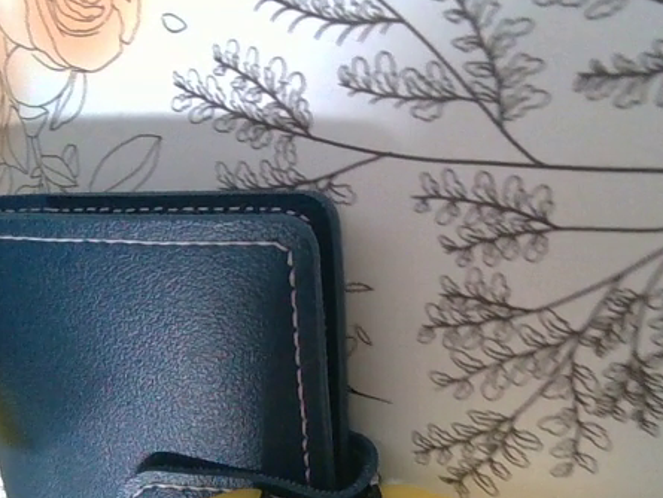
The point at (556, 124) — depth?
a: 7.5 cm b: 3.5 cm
a
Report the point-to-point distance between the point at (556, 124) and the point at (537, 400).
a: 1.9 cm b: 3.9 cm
b
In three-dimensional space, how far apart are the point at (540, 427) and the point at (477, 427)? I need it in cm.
0.9 cm
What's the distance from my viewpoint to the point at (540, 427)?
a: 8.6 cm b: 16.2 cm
a
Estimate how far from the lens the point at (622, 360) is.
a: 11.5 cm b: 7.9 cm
b
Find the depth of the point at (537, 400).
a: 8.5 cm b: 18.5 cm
a
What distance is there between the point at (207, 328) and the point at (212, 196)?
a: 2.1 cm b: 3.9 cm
a
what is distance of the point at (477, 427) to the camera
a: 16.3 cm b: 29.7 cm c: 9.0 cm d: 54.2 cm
c
